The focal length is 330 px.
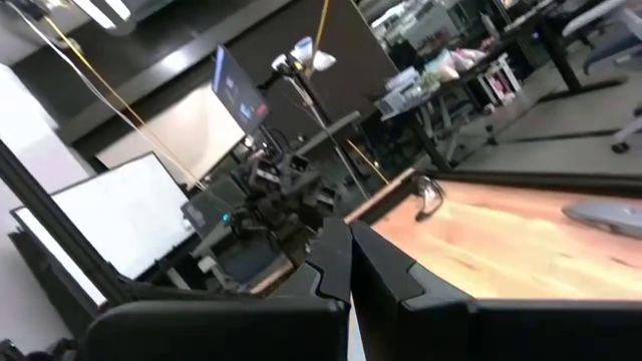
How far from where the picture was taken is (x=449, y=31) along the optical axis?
3.30m

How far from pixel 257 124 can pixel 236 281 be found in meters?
1.18

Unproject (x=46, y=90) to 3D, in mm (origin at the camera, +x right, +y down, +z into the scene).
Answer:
(-2364, -777, 2785)

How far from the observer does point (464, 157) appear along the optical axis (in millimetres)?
2933

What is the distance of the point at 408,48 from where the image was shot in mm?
3299

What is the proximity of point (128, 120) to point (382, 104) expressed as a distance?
2.26 metres

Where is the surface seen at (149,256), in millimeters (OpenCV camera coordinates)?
(-1369, 601, 2597)

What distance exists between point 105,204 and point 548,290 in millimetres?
2951

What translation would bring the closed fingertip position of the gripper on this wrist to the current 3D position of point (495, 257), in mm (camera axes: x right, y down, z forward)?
(208, 77, 299)

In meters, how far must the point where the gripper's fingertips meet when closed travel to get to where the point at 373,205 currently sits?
0.73

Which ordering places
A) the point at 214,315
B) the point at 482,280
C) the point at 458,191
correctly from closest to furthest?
the point at 214,315 → the point at 482,280 → the point at 458,191

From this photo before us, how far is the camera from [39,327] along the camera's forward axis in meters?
2.22

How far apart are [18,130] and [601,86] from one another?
181.54 inches

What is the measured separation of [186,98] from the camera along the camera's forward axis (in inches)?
119.36

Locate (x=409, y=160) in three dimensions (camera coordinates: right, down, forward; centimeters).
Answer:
(96.8, -22.0, 358.4)

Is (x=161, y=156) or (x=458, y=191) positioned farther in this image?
(x=161, y=156)

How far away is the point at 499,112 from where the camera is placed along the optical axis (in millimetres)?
3382

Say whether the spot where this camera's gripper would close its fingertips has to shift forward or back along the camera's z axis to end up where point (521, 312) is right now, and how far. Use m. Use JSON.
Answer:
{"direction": "back", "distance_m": 0.074}

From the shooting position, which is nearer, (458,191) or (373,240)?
(373,240)

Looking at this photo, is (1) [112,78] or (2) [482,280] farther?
(1) [112,78]

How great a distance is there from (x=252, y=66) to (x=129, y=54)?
3.504 ft

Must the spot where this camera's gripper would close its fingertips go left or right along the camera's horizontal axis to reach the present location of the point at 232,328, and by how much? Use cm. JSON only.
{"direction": "left", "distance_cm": 2.0}

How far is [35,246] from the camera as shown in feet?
7.72

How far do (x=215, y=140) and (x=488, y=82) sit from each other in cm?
289.4

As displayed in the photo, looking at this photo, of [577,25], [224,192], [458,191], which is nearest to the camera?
[458,191]

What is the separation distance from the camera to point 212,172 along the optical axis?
311.9 centimetres

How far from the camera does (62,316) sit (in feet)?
7.88
